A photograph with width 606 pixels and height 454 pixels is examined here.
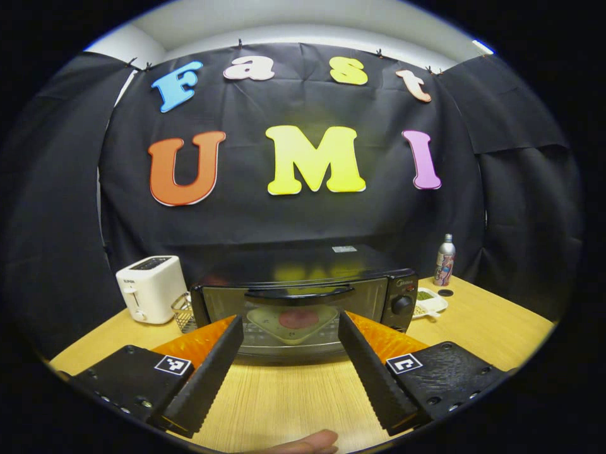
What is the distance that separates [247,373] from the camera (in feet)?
0.815

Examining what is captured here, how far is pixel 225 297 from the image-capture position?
243mm

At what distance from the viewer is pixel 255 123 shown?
0.666 m

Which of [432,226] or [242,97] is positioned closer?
[242,97]

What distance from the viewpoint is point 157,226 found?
615mm

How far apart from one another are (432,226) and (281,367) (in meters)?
0.843

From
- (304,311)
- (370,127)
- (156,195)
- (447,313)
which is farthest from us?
(370,127)

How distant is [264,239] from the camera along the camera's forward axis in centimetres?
68.9

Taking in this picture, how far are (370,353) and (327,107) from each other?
2.961ft

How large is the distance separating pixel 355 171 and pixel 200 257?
27.06 inches

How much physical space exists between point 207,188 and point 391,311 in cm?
68.4

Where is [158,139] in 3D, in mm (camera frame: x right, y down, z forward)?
(-580, -410, 588)

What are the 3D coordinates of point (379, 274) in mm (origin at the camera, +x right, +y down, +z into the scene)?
(109, 76, 264)

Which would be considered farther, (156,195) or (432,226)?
(432,226)

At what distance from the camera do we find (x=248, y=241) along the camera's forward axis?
681 mm

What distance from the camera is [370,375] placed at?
68 millimetres

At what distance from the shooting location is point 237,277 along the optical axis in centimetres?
27.5

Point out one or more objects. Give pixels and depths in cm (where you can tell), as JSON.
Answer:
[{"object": "white toaster", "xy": [151, 288], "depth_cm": 34.0}, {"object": "wire basket", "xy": [182, 312]}, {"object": "electric oven", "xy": [304, 306]}, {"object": "tabletop", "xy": [295, 397]}, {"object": "white divided dish", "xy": [431, 302], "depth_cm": 42.4}, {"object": "pale tray", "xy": [285, 325], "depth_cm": 25.8}]
